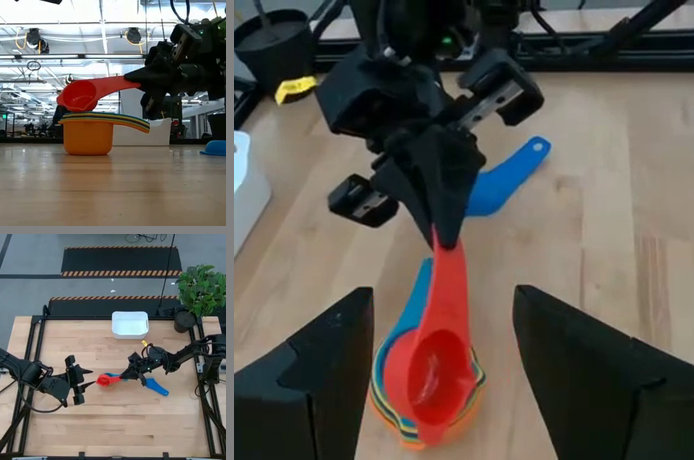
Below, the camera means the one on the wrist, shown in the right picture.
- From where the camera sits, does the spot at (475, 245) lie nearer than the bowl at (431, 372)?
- no
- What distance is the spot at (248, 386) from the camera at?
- 5.3 cm
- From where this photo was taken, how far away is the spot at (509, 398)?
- 33.0 cm
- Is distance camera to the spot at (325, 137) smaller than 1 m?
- yes
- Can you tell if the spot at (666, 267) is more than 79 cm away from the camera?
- no
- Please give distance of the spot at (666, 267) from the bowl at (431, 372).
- 24.2 cm
